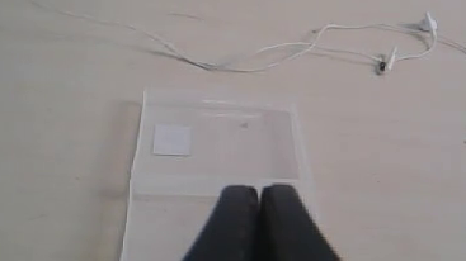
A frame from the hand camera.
**Question:** Tell me which way, left or right, the TCP should go for the small white label at pixel (x=172, y=138).
**Answer:** In this image, the small white label at pixel (x=172, y=138) sits on the gripper's left.

**Question:** How far in the gripper's pointing direction does the small white label at pixel (x=172, y=138) lie beyond the fingertips? A rough figure will do.
**Answer:** Along where the gripper points, the separation between its tips and the small white label at pixel (x=172, y=138) is 284 millimeters.

